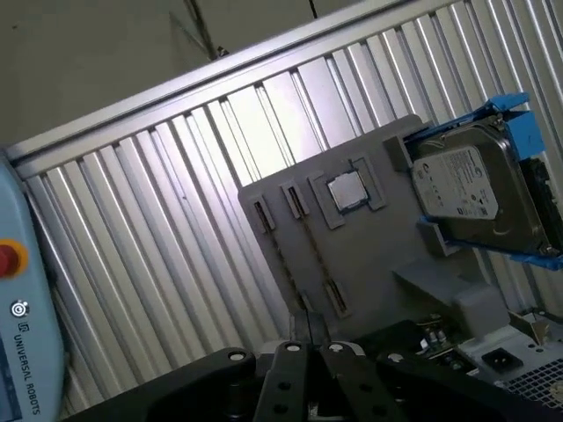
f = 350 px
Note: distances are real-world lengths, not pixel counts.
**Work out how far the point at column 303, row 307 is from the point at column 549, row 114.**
Approx. 0.337 metres.

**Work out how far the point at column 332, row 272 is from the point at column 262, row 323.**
Approx. 0.092 metres.

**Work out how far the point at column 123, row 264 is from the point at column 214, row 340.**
Approx. 0.124 metres.

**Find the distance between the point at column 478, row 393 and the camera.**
Approx. 0.084 metres.

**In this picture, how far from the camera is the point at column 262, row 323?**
Approx. 0.369 metres.

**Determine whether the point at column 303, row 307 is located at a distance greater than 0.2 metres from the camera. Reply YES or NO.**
YES.

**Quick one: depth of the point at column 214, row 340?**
Approx. 0.367 metres.

